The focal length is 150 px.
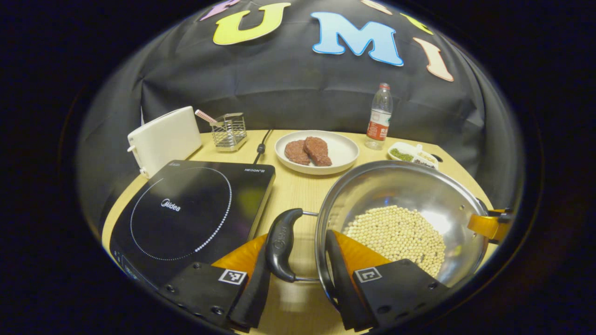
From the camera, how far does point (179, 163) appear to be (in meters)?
0.265

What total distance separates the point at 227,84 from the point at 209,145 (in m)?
0.289

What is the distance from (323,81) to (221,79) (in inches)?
15.80

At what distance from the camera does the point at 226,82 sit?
446 mm

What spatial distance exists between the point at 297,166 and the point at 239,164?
0.117 metres

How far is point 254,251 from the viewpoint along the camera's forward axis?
3.96 inches

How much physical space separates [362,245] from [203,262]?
15.9 centimetres

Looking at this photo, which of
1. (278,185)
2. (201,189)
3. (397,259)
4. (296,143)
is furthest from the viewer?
(296,143)

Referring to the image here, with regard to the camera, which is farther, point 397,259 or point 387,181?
point 387,181

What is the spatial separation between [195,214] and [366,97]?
0.629 metres

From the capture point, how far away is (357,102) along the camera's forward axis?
478 millimetres

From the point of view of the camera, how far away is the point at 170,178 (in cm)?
21.6

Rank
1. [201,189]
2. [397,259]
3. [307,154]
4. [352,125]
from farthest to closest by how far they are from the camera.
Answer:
[352,125] > [307,154] > [201,189] > [397,259]

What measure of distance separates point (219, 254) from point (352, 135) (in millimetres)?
551

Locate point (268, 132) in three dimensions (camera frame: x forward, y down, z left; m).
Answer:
(0.513, -0.153, 0.107)

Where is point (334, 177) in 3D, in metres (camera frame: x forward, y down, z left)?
(0.317, 0.019, -0.079)

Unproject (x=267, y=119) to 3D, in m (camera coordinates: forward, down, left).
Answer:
(0.555, -0.229, 0.122)

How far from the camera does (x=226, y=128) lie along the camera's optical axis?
0.398 m

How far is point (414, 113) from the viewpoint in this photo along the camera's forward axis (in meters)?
0.439

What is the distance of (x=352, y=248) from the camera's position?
9.9cm

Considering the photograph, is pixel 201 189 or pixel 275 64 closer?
pixel 201 189

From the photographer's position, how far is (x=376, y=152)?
40.9cm

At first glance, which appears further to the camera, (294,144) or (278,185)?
(294,144)
